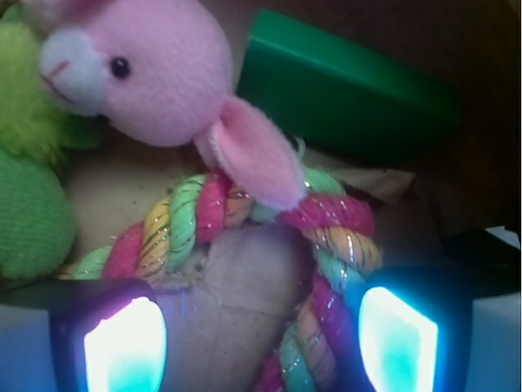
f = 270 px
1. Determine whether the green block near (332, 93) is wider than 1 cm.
Yes
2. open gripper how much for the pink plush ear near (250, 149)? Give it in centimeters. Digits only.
1.5
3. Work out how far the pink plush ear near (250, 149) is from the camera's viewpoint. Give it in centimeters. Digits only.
5.9
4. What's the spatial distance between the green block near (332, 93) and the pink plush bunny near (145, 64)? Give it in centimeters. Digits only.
4.5
